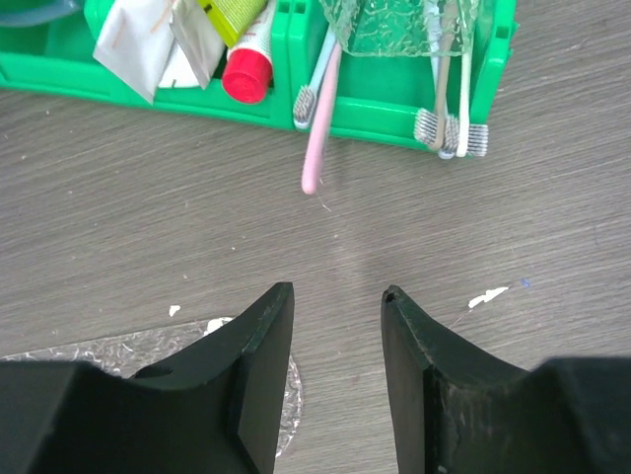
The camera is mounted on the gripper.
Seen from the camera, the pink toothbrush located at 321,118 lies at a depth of 25.8 centimetres.
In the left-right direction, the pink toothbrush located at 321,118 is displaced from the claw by 0.9 centimetres left.
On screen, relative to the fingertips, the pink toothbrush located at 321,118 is higher.
